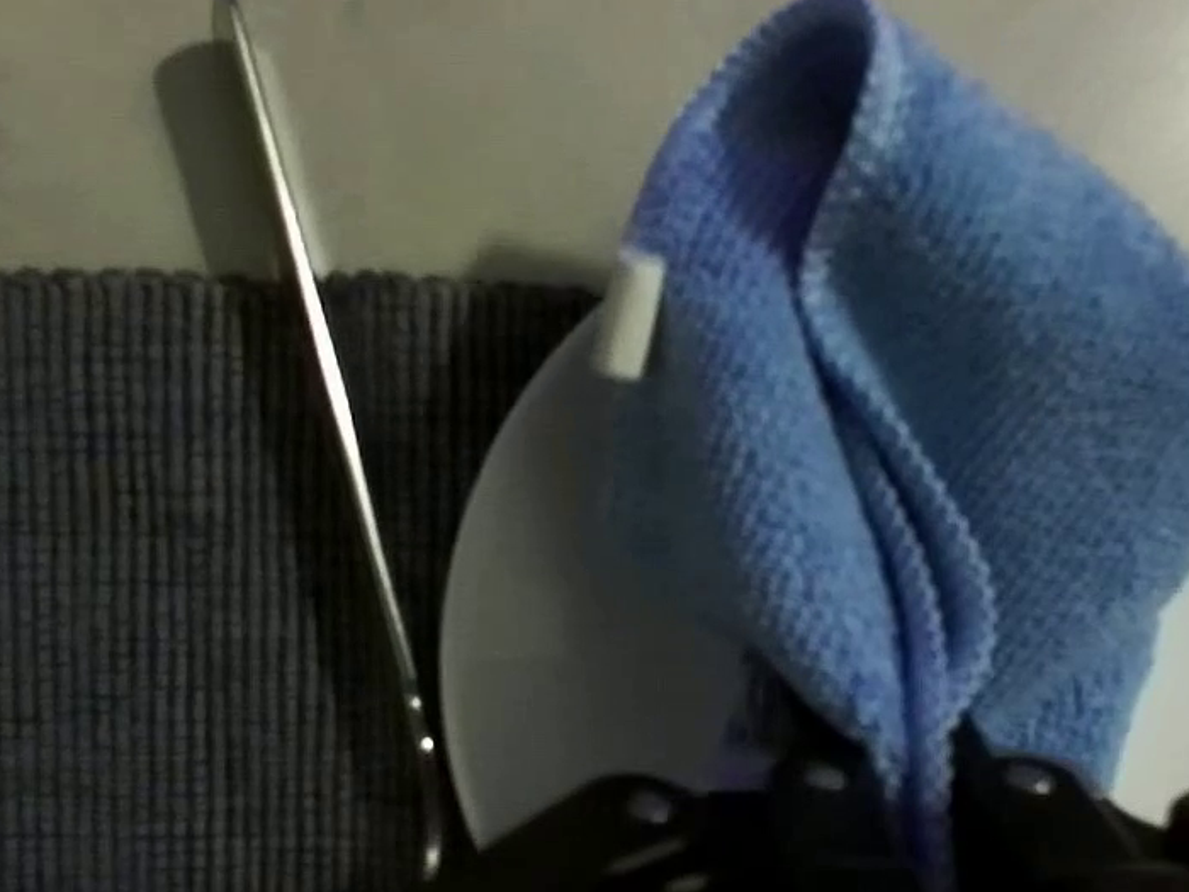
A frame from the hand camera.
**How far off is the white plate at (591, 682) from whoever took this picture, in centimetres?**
Maybe 18.4 cm.

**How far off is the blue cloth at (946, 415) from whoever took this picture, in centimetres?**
Maybe 14.4 cm.

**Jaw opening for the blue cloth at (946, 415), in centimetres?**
Around 8.1 cm across.

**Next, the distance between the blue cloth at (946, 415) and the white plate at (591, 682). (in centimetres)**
It comes to 6.7 cm.

